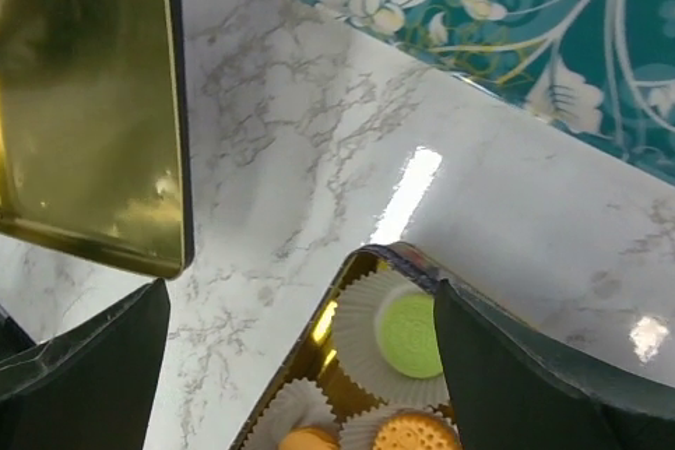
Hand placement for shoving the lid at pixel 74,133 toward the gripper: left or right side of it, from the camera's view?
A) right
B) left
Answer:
B
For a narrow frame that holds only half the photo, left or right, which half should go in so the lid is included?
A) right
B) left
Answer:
B
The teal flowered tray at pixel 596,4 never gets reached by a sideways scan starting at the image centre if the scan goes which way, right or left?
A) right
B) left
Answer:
B
